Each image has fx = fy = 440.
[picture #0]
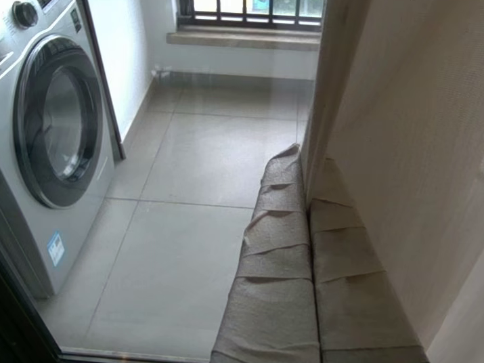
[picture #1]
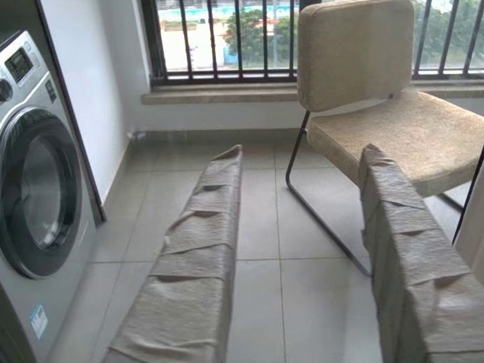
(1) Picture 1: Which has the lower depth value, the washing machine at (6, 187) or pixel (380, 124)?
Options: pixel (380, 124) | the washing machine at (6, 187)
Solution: the washing machine at (6, 187)
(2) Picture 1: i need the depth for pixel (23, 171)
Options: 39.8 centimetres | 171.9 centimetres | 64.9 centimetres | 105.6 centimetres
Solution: 105.6 centimetres
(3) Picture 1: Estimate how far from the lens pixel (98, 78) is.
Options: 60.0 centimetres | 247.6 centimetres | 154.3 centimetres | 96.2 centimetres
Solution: 154.3 centimetres
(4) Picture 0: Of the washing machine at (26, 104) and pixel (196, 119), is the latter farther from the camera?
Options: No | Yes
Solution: Yes
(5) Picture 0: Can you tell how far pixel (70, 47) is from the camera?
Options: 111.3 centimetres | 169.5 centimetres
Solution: 111.3 centimetres
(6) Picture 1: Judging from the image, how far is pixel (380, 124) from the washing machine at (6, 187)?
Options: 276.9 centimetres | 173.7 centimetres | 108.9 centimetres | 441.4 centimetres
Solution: 108.9 centimetres
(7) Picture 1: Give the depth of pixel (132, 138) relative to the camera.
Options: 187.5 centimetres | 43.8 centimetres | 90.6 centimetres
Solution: 187.5 centimetres
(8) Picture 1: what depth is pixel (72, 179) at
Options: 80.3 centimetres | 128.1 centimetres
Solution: 128.1 centimetres
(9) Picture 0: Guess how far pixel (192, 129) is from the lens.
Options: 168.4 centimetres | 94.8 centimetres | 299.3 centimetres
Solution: 168.4 centimetres
